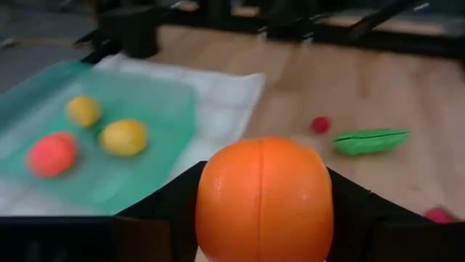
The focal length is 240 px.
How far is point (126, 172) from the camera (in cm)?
30.1
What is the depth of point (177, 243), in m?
0.071
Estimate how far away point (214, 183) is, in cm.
7.9
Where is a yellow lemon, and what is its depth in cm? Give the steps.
Pixel: (123, 135)
Edges: (123, 120), (123, 156)
Apparent span = 156 − 120 = 36 px
Real span ≈ 4.5 cm
Distance = focal length × real span / apparent span = 240 × 4.5 / 36 = 30.0 cm
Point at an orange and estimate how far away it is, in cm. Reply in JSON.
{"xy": [264, 212], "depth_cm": 7.1}
